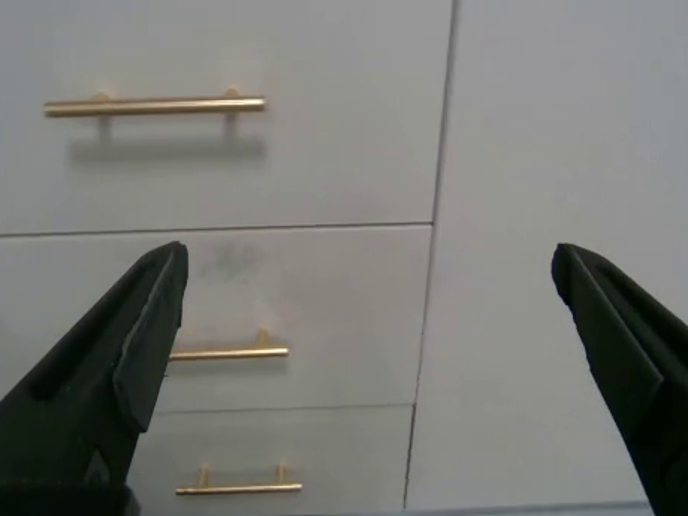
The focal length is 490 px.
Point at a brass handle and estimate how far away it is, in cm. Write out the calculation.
Position in the image: (231, 103)
Endpoints: (43, 106), (265, 100)
Apparent size = sqrt((265 - 43)^2 + (106 - 100)^2) = 222 px
Physical size ≈ 15.1 cm
Distance = focal length * physical size / apparent size = 490 * 15.1 / 222 = 33.3 cm
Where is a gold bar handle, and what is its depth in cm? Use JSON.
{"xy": [260, 350], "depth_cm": 48.4}
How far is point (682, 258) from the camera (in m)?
0.466
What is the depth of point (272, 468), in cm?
64.0
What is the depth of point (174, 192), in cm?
39.2
